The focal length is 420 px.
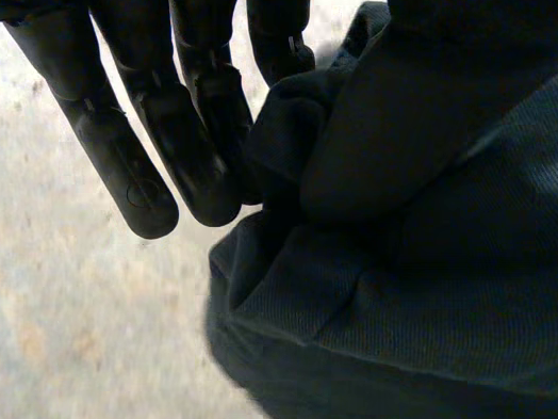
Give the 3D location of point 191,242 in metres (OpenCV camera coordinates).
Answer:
(-0.117, 0.044, 0.550)

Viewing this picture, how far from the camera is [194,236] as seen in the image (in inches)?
21.79

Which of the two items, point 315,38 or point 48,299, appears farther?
point 315,38

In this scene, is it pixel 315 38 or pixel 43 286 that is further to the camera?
pixel 315 38

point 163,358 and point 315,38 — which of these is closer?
point 163,358

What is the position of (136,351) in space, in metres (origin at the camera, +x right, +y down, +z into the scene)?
(-0.173, 0.173, 0.495)

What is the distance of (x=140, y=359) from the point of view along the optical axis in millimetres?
492

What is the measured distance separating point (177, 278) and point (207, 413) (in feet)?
0.547

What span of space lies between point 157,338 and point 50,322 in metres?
0.131

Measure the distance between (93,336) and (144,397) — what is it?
97 mm

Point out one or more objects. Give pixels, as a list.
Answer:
- garment (455, 292)

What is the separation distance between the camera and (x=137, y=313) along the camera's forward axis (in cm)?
50.9

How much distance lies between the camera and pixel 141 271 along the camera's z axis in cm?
52.7

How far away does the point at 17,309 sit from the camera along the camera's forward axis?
49.1cm

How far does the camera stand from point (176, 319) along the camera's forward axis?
0.513 m

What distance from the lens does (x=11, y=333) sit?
1.578 feet

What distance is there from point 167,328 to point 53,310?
0.141m

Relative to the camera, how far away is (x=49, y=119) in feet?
1.896
